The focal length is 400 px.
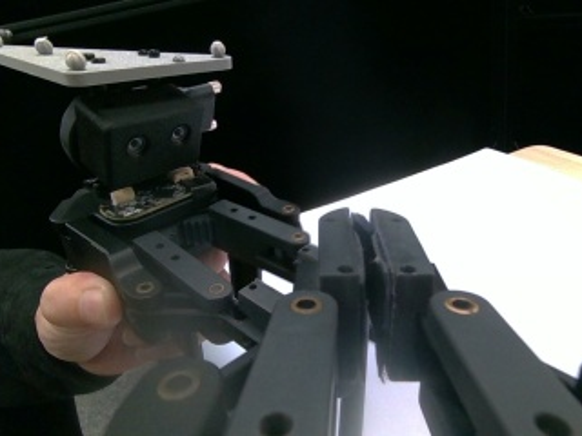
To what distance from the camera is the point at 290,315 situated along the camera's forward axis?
0.069 metres

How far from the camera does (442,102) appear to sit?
134.8 centimetres

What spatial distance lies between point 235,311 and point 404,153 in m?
1.349

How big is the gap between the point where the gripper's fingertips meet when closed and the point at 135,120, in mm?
109

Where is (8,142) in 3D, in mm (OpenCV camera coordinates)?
(-760, -205, 1131)

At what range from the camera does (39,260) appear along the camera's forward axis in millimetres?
273

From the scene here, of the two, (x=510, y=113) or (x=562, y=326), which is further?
(x=510, y=113)

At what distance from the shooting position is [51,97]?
111.1 cm

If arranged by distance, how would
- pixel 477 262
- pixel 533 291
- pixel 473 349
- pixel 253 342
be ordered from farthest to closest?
pixel 477 262, pixel 533 291, pixel 253 342, pixel 473 349

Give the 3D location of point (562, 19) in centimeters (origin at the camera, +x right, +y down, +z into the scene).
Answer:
(79.4, -58.3, 107.8)

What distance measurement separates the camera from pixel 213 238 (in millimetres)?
189

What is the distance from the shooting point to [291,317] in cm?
6.9

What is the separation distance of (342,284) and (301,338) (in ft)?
0.067

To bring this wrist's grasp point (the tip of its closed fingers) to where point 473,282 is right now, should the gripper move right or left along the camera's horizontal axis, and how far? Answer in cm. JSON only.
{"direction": "right", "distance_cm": 15.5}

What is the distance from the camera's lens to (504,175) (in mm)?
519

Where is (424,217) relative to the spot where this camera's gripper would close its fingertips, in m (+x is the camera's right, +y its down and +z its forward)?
(0.148, -0.007, 0.367)

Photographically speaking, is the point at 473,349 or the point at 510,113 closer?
the point at 473,349

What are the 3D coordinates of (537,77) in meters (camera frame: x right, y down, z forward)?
(0.809, -0.463, 1.221)

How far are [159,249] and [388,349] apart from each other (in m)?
0.094

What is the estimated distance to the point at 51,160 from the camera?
3.864ft

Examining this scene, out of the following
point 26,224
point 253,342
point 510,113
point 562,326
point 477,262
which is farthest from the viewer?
point 510,113

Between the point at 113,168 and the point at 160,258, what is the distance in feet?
0.179

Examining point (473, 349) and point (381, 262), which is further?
point (381, 262)

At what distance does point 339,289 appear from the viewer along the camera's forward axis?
3.16 inches

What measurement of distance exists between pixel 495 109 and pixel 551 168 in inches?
38.83

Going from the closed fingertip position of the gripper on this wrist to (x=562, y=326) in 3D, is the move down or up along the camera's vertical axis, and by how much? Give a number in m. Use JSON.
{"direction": "down", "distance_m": 0.080}

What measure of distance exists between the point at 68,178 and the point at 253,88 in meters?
0.605
